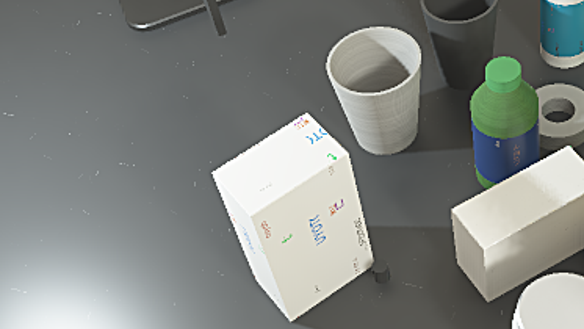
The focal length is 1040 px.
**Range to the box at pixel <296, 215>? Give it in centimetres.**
I'd say 82.8 cm.

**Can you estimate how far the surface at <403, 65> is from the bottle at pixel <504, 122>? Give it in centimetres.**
Roughly 15.1 cm in a straight line.

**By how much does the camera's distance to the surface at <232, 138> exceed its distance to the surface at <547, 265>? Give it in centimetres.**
Looks like 17.7 cm.

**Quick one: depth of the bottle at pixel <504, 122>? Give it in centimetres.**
88.6 cm or so.

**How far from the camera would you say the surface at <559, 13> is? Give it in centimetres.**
It's about 99.1 cm away.

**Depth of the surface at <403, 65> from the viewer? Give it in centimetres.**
Depth: 100.3 cm.

